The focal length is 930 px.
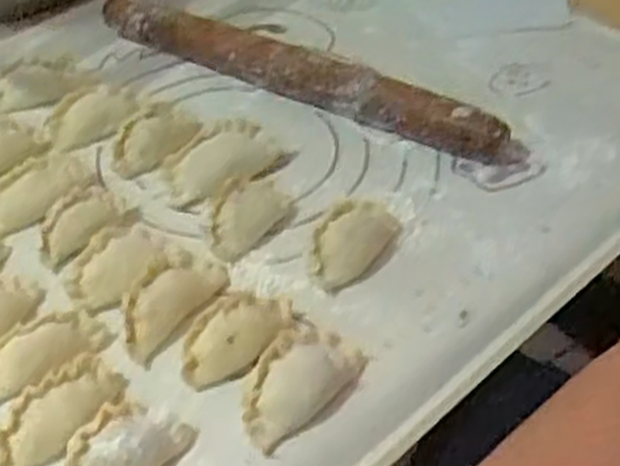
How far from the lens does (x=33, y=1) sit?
0.676 m

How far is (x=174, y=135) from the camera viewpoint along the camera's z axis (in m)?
0.516

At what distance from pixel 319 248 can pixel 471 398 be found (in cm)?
9.8

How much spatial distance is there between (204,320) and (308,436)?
6.9 cm

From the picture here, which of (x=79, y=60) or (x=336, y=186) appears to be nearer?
(x=336, y=186)

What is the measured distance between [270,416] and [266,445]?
1.2 centimetres

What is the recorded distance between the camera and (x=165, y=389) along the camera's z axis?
399 mm

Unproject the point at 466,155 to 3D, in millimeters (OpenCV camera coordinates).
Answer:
(87, -43, 522)

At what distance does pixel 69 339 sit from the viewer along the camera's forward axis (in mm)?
411

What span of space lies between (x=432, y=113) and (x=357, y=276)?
0.123 metres

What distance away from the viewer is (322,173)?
1.695ft

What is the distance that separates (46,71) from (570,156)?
31.8 centimetres

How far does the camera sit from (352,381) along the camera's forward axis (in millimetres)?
403

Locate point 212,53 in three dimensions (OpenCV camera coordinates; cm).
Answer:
(-6.0, -11.2, 57.3)

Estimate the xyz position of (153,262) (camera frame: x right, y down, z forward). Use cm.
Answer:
(-7.4, 1.4, 43.6)

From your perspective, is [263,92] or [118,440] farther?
[263,92]

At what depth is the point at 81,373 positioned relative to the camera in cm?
39.5

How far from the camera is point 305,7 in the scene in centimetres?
65.8

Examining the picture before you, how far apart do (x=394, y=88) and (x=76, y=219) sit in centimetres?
19.6

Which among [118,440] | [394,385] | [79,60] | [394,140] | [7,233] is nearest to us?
[118,440]

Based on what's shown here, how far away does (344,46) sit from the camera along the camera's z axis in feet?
1.992

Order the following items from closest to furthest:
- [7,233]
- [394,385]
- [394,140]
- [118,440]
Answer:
[118,440] → [394,385] → [7,233] → [394,140]

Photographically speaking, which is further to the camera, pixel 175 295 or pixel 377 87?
pixel 377 87
